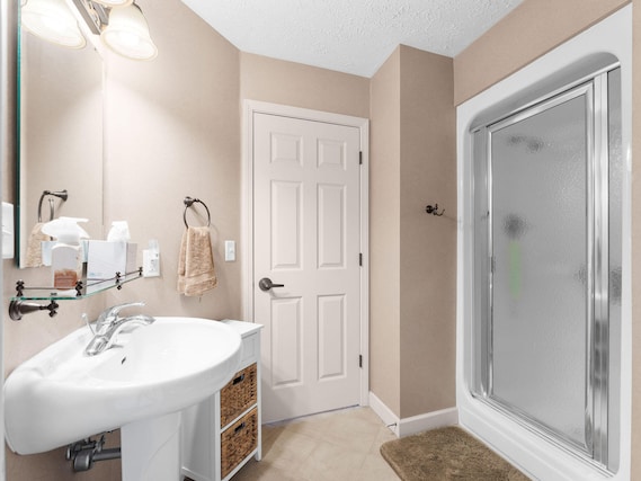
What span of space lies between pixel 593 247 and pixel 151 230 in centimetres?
206

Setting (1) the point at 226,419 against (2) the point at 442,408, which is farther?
(2) the point at 442,408

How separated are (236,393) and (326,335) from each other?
74cm

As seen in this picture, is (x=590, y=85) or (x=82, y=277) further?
(x=590, y=85)

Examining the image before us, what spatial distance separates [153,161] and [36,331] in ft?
2.86

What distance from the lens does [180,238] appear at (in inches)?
61.5

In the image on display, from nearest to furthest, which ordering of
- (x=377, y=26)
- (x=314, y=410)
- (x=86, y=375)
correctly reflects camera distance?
(x=86, y=375), (x=377, y=26), (x=314, y=410)

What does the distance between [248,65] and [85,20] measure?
90 cm

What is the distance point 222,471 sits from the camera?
4.58 feet

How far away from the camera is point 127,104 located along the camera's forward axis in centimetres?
141

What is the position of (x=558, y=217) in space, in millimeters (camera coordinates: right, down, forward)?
(1189, -112, 1448)

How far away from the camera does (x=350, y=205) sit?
2.10m

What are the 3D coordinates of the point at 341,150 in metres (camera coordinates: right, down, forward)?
(0.15, -0.63, 2.08)

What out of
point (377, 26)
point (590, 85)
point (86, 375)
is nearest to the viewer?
point (86, 375)

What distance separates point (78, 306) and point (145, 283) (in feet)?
1.06

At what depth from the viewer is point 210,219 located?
1.69 meters

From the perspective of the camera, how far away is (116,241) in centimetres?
108

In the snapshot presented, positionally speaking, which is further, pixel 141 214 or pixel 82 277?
pixel 141 214

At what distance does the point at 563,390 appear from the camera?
142cm

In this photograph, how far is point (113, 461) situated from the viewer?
1.34m

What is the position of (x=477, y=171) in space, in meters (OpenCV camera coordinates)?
(1.01, -0.44, 1.89)

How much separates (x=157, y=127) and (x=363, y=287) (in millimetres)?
1570

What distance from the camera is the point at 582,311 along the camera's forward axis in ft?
4.39
